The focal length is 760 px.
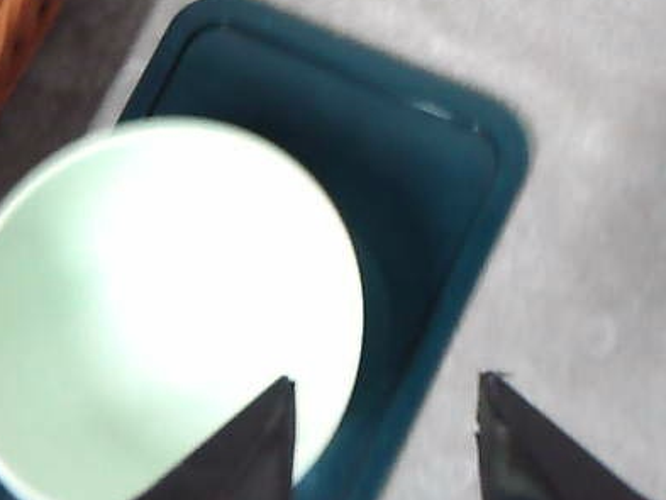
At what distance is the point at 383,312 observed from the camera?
300 mm

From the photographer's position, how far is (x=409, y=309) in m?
0.298

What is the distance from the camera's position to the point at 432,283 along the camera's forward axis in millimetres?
298

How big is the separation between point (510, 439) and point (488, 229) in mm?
201

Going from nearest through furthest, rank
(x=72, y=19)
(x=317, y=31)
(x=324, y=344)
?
(x=324, y=344)
(x=317, y=31)
(x=72, y=19)

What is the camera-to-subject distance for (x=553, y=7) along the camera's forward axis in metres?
0.310

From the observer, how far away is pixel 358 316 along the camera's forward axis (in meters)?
0.239

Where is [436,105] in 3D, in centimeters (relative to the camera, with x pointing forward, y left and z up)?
(30.5, -4.2, 5.8)

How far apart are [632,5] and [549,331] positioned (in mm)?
138

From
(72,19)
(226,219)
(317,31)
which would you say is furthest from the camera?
(72,19)

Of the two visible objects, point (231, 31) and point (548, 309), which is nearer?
point (548, 309)

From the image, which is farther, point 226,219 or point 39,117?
point 39,117

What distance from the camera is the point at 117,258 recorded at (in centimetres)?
29.6

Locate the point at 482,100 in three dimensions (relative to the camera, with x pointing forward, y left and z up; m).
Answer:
(0.301, -0.059, 0.060)

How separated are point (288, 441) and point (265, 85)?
230 mm

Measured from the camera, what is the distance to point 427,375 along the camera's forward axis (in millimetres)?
292

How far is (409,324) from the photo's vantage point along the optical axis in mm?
297

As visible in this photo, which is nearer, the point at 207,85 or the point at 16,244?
the point at 16,244

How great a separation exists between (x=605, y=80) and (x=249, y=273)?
0.162 m

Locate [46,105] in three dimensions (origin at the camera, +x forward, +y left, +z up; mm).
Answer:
(336, 122, 62)

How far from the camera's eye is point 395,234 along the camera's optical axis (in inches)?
11.94

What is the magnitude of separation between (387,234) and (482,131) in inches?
2.22
